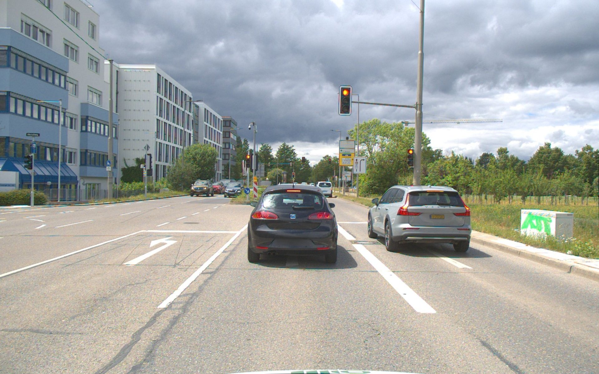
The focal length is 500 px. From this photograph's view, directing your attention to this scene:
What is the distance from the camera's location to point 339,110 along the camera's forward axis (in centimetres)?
2509

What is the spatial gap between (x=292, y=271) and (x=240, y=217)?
13591mm

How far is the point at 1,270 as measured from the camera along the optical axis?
28.2ft

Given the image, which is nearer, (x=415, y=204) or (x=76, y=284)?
(x=76, y=284)

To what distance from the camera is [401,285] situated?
7.68 meters

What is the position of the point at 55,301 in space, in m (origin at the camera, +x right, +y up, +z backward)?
(-3.12, -1.41, -6.33)

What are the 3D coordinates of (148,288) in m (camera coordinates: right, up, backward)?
(-2.23, -1.42, -7.17)

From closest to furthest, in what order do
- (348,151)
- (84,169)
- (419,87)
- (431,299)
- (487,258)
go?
(431,299)
(487,258)
(419,87)
(84,169)
(348,151)

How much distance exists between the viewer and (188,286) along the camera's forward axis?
7.38m

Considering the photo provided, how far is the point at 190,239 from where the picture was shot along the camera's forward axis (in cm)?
1326

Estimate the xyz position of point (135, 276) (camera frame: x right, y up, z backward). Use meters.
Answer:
(-2.73, -1.42, -8.11)

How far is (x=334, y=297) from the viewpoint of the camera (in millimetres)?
6788

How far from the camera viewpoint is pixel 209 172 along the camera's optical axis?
63877 mm

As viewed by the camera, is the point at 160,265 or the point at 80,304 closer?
the point at 80,304

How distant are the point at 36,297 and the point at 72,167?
5396 centimetres

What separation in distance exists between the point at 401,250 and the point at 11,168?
134 ft

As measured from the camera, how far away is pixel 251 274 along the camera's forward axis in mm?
8340

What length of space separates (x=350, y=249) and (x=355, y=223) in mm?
8297

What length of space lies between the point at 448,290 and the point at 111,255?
22.2 feet

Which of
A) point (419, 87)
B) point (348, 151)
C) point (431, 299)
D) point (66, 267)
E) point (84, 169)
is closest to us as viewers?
point (431, 299)

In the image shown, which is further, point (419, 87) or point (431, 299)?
point (419, 87)

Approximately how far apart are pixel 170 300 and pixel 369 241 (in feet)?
26.4

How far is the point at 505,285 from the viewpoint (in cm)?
773
